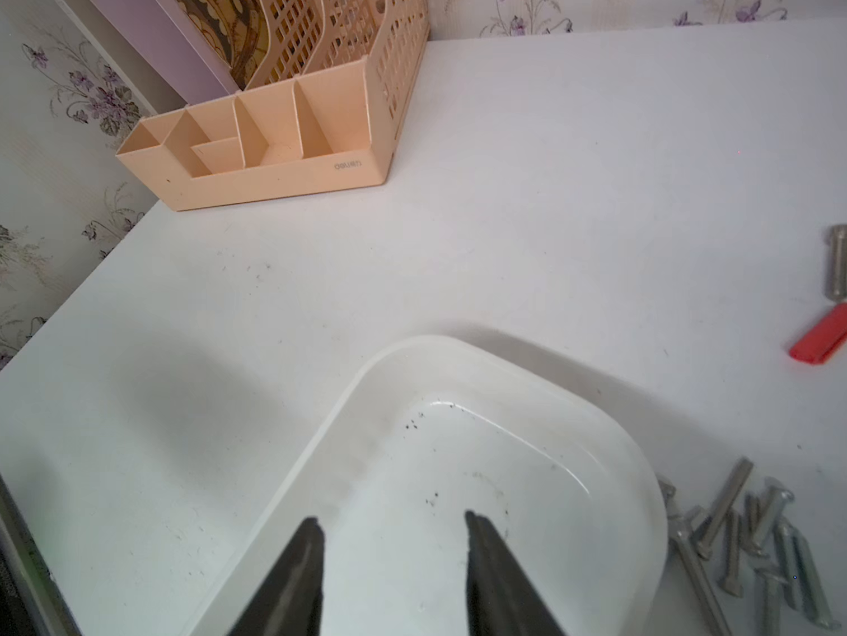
For the red cap @ (816, 346), what's the left/right correction for the gripper, in inches? Return JSON. Use signs: + is left. Answer: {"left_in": -9.3}
Estimate the left/right move needed to align the gripper with the thicker grey bolt @ (704, 544). [inches] Return JSON. Count left as positive. Answer: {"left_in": -6.1}
